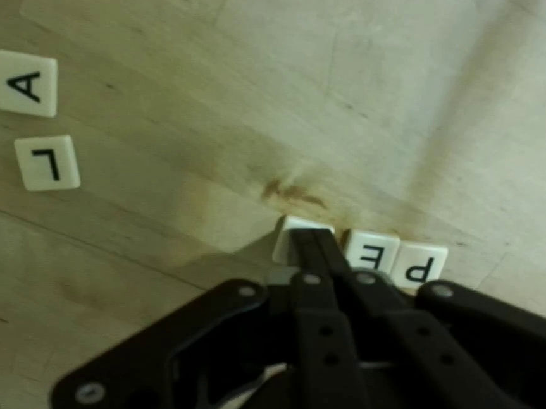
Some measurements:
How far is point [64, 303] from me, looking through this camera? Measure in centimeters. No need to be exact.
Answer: 18 cm
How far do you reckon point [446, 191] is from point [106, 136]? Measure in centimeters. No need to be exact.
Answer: 12 cm
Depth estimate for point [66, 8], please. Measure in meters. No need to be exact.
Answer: 0.14 m
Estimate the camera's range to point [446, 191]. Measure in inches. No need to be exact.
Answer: 7 in
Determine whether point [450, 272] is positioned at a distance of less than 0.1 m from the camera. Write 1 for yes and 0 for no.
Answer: 0
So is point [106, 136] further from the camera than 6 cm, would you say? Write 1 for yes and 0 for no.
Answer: 1
